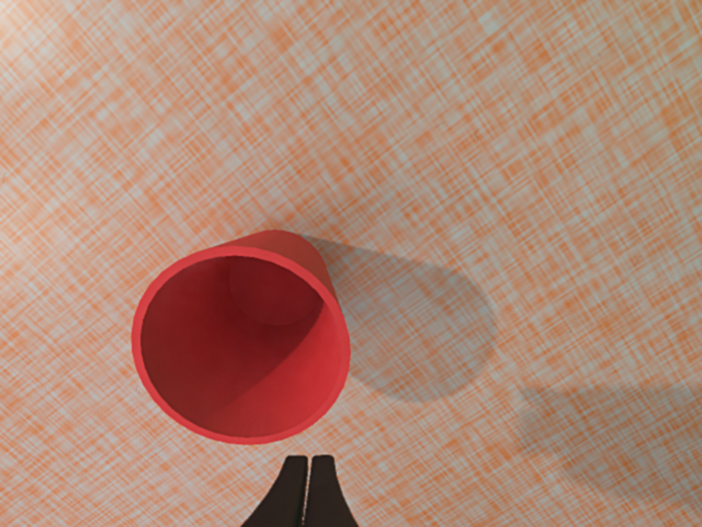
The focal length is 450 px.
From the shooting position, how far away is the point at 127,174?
206 millimetres

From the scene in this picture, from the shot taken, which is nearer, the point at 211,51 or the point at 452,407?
the point at 211,51

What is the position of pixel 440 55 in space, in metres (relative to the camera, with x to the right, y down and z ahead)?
(0.038, -0.089, 0.193)

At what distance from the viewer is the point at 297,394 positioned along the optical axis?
0.171m

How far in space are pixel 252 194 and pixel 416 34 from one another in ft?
0.325

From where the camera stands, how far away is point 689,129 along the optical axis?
0.660 feet

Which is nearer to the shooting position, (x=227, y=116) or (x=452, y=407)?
(x=227, y=116)

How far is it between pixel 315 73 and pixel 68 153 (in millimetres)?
117

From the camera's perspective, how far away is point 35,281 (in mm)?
220

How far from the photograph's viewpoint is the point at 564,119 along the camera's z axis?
20.0 cm

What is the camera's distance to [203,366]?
17.8cm

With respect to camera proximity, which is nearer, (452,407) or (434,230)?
(434,230)

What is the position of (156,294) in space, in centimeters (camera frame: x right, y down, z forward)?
(-6.2, 1.0, 14.4)

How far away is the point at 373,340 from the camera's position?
0.754 feet

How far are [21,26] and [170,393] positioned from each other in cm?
16.6

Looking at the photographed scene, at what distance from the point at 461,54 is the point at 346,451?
0.678 ft

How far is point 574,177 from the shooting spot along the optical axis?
0.207m
